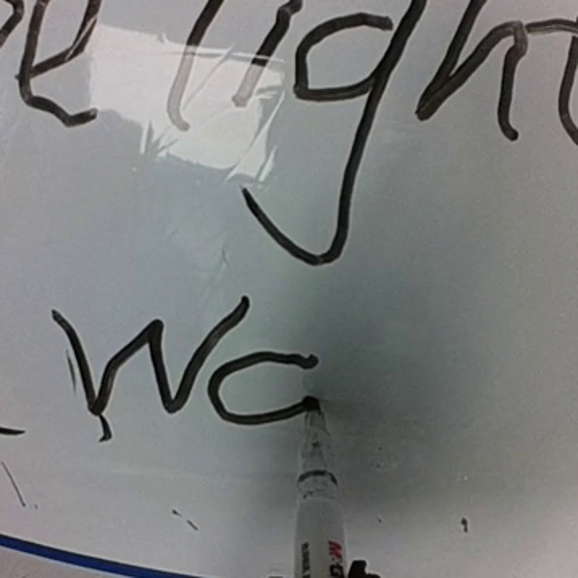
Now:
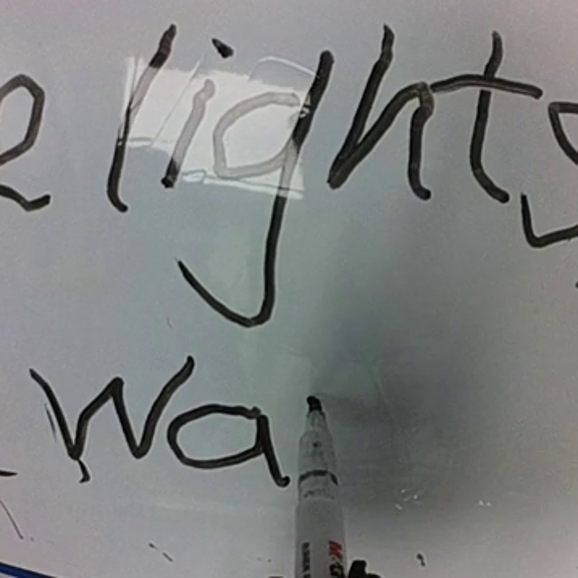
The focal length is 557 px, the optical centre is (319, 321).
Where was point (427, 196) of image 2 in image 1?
[514, 136]
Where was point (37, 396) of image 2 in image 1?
[59, 342]
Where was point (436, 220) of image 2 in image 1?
[521, 162]
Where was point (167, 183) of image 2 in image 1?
[238, 101]
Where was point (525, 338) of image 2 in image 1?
out of view
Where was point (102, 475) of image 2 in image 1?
[126, 432]
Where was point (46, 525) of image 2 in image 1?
[55, 491]
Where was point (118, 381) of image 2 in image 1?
[157, 325]
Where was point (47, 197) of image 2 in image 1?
[93, 112]
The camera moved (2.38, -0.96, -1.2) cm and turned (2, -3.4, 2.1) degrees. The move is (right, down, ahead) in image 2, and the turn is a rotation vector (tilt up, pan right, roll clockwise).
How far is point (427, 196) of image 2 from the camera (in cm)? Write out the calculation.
In image 1: (514, 136)
Lens distortion: too large to triangulate
Depth by eye ≈ 12.5 cm
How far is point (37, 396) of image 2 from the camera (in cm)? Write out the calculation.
In image 1: (59, 342)
Lens distortion: too large to triangulate
Depth by eye ≈ 14.8 cm
